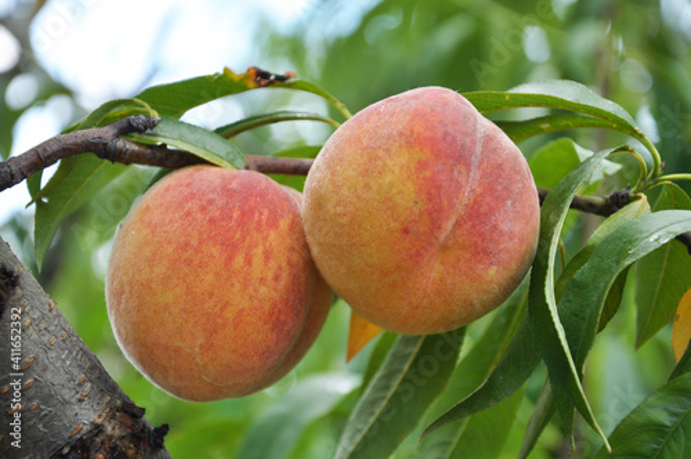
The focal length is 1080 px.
[request] How far into the scene is the green leaf at (547, 295), counting from the camera in cm? Reply in plain English.
[reply] Judging by eye, the green leaf at (547, 295) is 29.1 centimetres from the camera.
[request] How far would I have to move to get from point (155, 238) to the ripe peach at (422, 212) in a straight line in cm? Reply in plain English.
[reply] The vector from point (155, 238) to the ripe peach at (422, 212) has a length of 8.6 centimetres.
[request] For this image, determine the depth of the dried leaf at (360, 333). (in cm) Reply in plain English.
[reply] The range from the camera to the dried leaf at (360, 333) is 41.8 centimetres.
[request] How far away from the viewer does the ripe peach at (422, 212) sit in cm? Reply in plain English.
[reply] Relative to the camera, the ripe peach at (422, 212) sits at a depth of 31.5 centimetres.
[request] Camera-to-point (326, 194) range in cm? Reply in plain English.
[reply] Seen from the camera, point (326, 194) lies at a depth of 32.8 centimetres.
